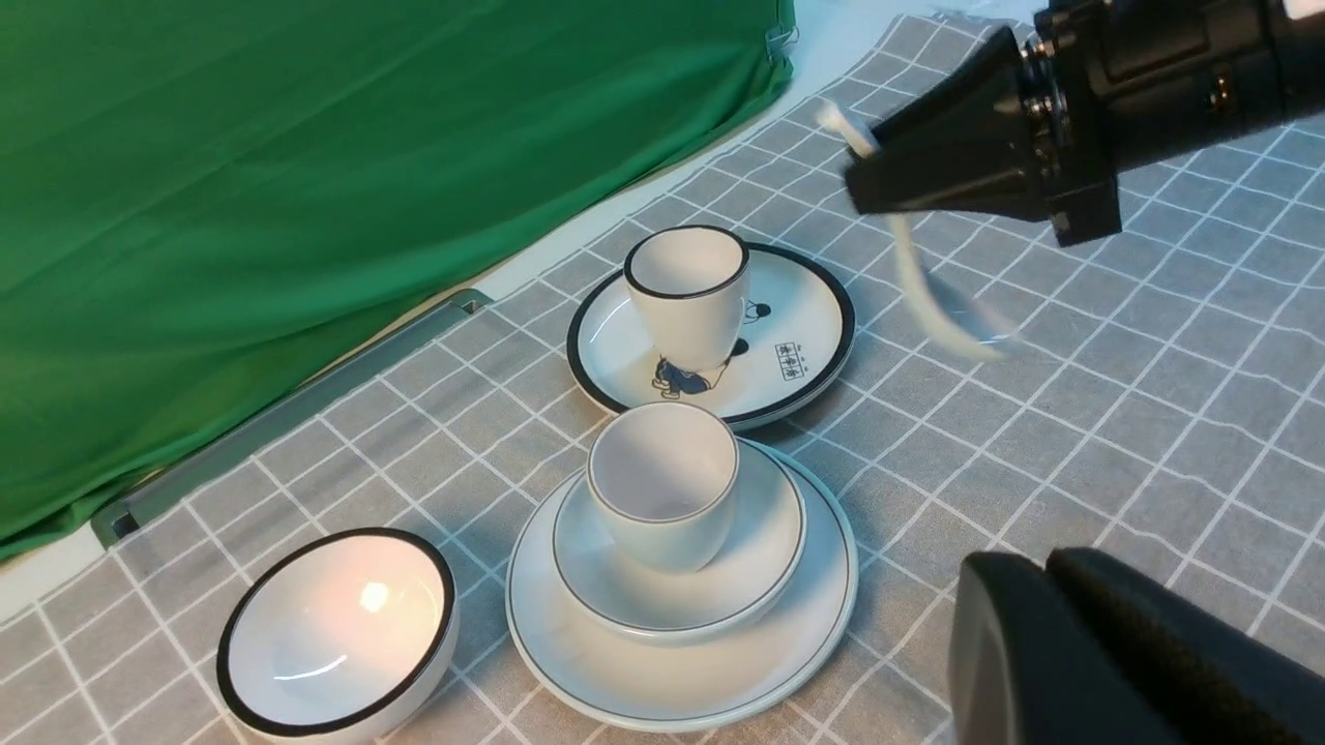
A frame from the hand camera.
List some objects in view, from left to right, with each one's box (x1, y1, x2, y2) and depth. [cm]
green cloth: [0, 0, 794, 559]; 57.4 cm
grey metal rail: [91, 289, 492, 547]; 58.9 cm
white bowl: [216, 528, 459, 745]; 46.7 cm
white plate: [506, 456, 858, 733]; 44.8 cm
white plate: [554, 441, 806, 645]; 46.8 cm
white plate: [567, 243, 855, 431]; 62.1 cm
white cup: [587, 401, 739, 572]; 46.4 cm
white cup: [624, 226, 749, 373]; 57.4 cm

